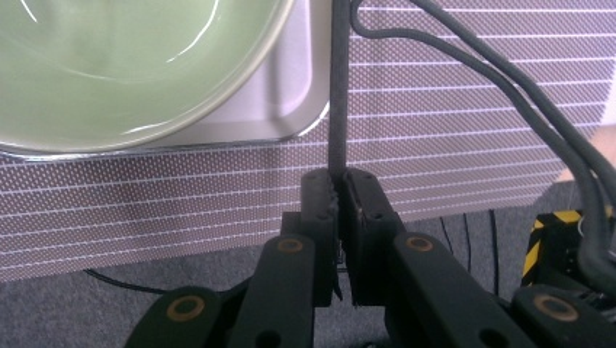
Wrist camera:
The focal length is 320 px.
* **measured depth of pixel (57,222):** 15.5 centimetres
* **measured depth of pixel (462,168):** 19.5 centimetres
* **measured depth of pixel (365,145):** 16.9 centimetres
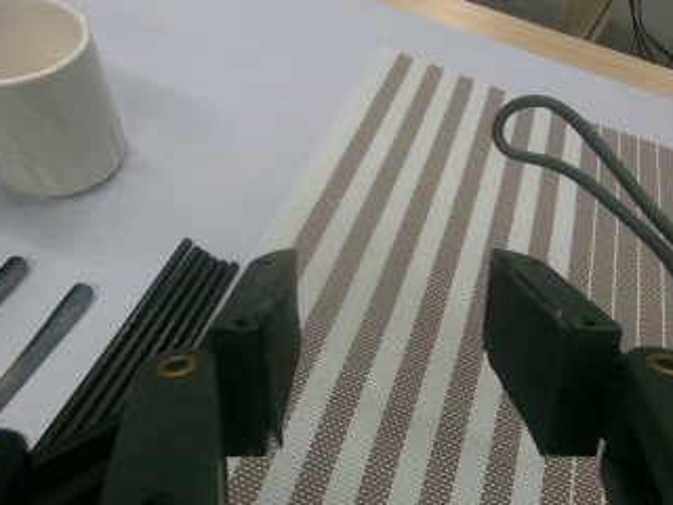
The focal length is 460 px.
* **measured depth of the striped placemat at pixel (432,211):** 24.6 centimetres
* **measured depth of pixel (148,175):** 23.8 centimetres
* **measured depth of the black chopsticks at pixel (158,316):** 19.5 centimetres
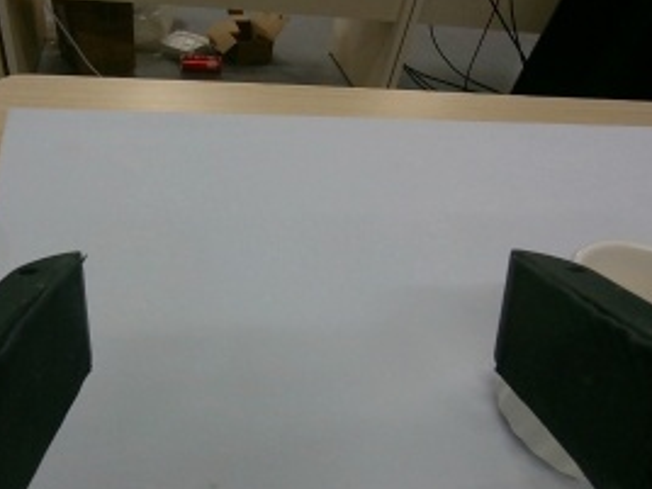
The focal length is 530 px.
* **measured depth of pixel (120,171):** 29.3 centimetres
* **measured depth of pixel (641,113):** 53.5 centimetres
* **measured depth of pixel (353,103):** 44.2 centimetres
